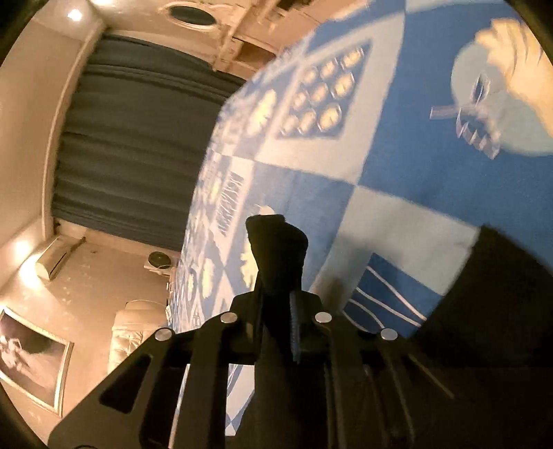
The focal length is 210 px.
1. Given 40 centimetres, is point column 195, row 306 nearer the camera than that?
No
2. I want the one farther from the camera, the dark curtain @ column 138, row 138 or point column 227, row 317.
dark curtain @ column 138, row 138
3. Estimate depth: point column 326, row 223. Report lengths in centimeters. Leave out the unit.
19
4. Determine whether point column 121, row 198 is positioned at a distance of less than 590 centimetres from the camera.
Yes
5. What's the range from the camera to point column 156, row 106 in centimeters? Leave out the unit.
215
